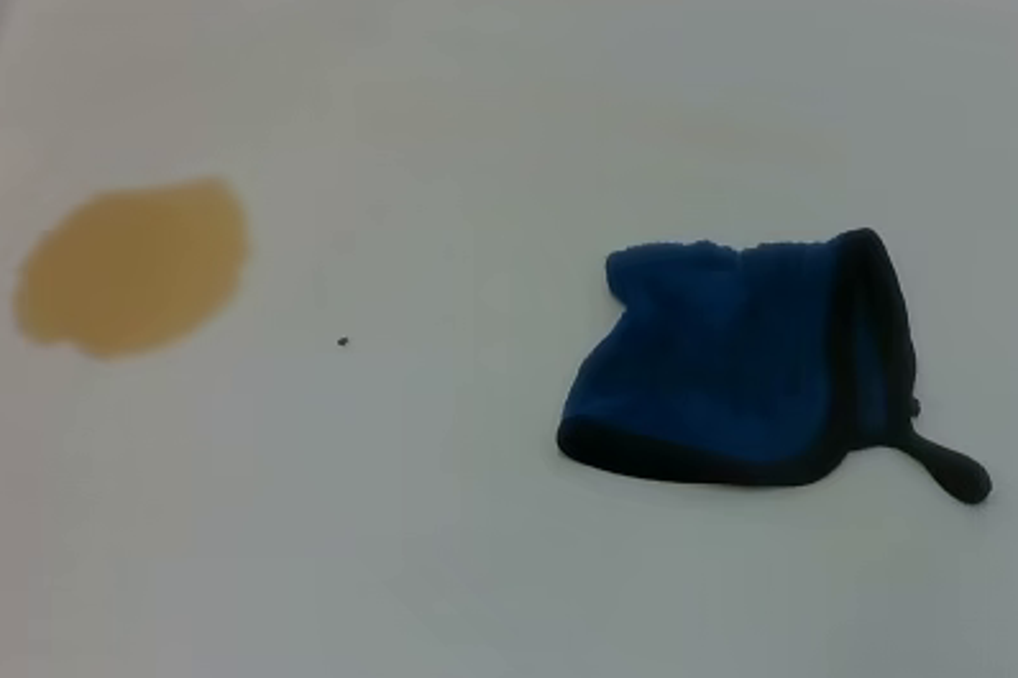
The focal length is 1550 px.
width (the stain seen at (139, 267)) - 8.6 cm
